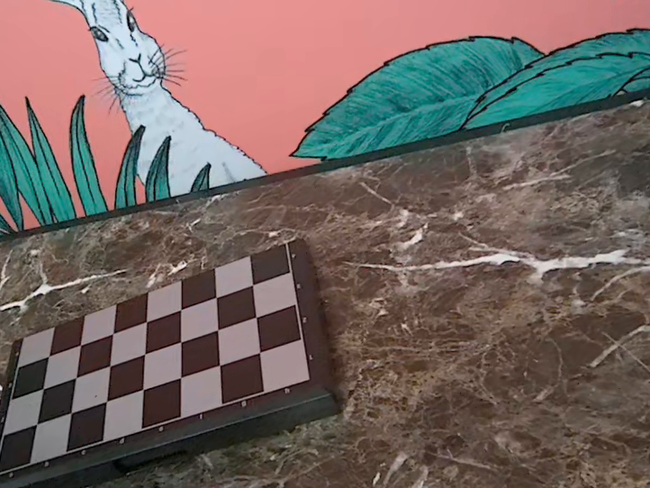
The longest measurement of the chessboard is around 27.4 cm.
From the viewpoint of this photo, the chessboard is 45.8 cm away.
